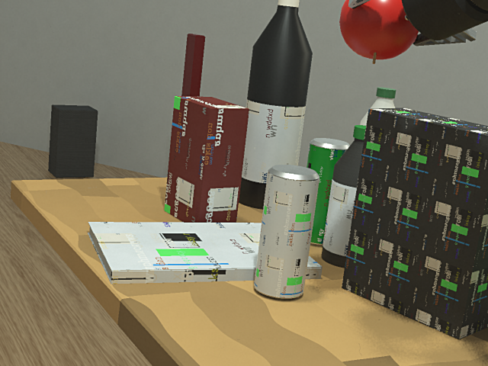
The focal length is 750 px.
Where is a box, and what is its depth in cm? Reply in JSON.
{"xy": [206, 159], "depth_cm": 95.4}
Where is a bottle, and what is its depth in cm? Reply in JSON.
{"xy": [275, 101], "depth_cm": 107.6}
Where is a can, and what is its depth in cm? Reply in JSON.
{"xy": [286, 232], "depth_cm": 75.6}
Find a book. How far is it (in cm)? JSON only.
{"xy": [180, 252], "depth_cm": 84.5}
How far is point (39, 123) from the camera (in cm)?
471.7
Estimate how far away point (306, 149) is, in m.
4.01
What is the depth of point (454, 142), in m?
0.72
